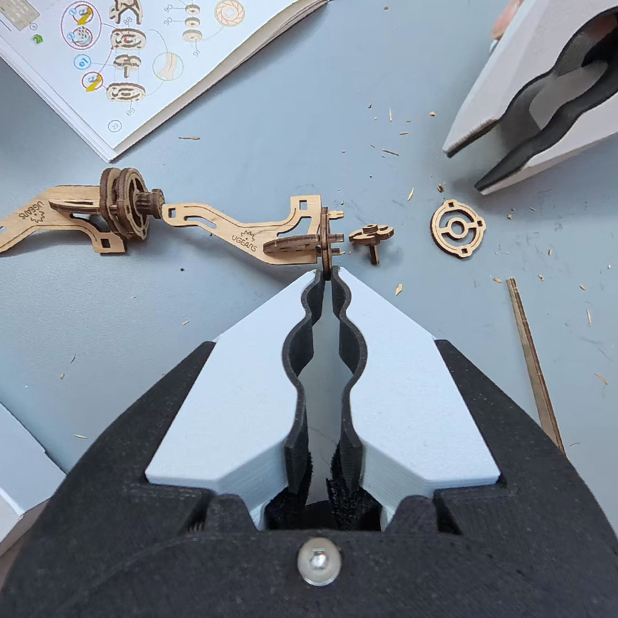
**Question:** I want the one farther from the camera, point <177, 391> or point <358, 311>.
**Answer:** point <358, 311>

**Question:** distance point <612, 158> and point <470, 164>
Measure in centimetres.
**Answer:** 9.2 cm

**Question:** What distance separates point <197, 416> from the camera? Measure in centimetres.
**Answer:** 7.8 cm

